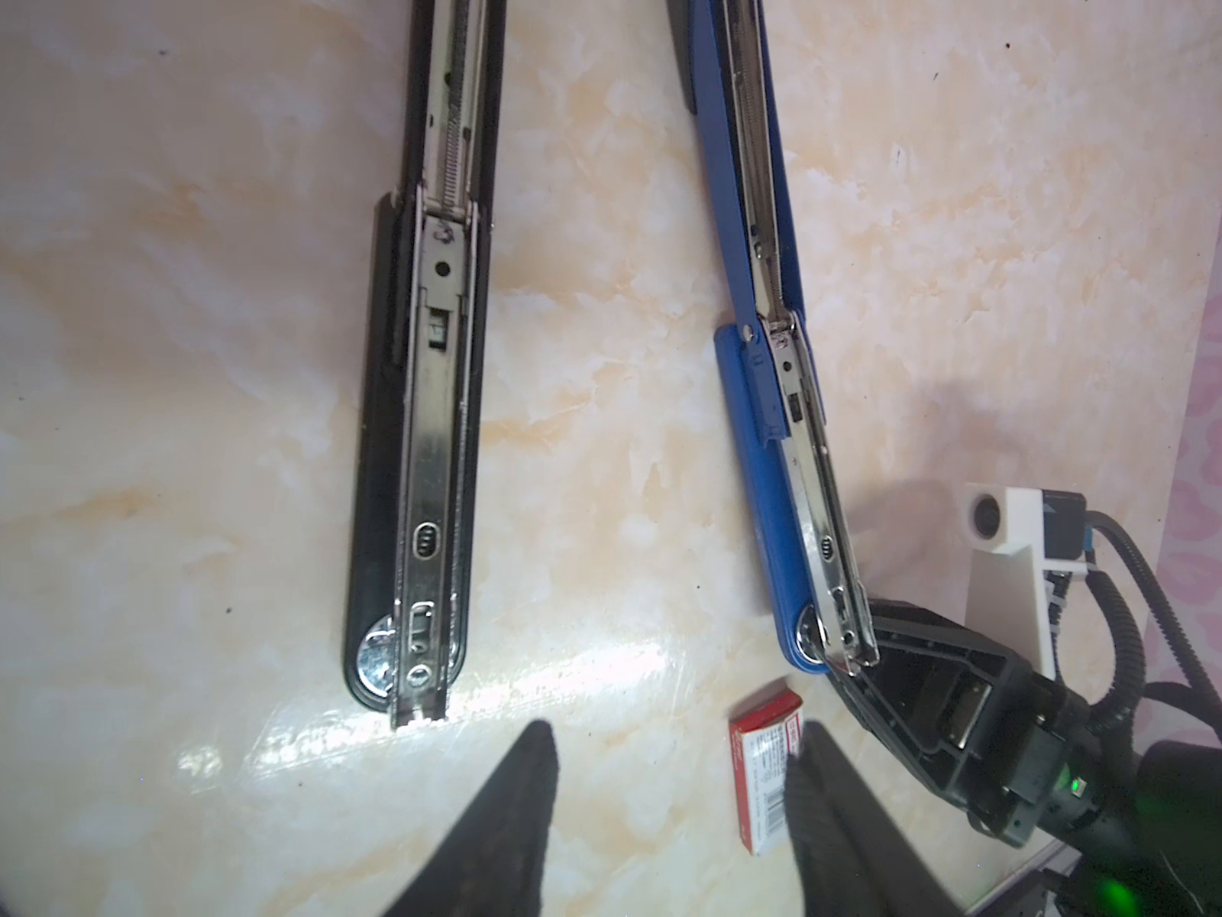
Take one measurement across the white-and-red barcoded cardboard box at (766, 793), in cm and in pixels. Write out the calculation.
Physical span ≈ 7.4 cm
Edges: (766, 703), (766, 850)
Span in the image = 850 − 703 = 147 px
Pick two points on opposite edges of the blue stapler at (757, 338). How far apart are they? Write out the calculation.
Physical span ≈ 3.7 cm
Edges: (716, 346), (806, 330)
Span in the image = √((806 − 716)² + (346 − 330)²) = 91 px
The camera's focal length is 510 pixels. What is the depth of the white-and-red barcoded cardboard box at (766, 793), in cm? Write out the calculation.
Depth = focal length × physical span / span in the image = 510 × 7.4 / 147 = 25.7 cm
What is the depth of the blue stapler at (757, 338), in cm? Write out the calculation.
Depth = focal length × physical span / span in the image = 510 × 3.7 / 91 = 20.7 cm
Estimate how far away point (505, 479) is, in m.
0.18
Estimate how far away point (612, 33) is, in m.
0.18
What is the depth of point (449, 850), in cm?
6.5
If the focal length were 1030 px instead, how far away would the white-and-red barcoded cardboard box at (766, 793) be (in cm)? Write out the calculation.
Depth = focal length × physical span / span in the image = 1030 × 7.4 / 147 = 51.9 cm
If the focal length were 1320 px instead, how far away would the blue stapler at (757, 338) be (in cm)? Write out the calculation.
Depth = focal length × physical span / span in the image = 1320 × 3.7 / 91 = 53.7 cm
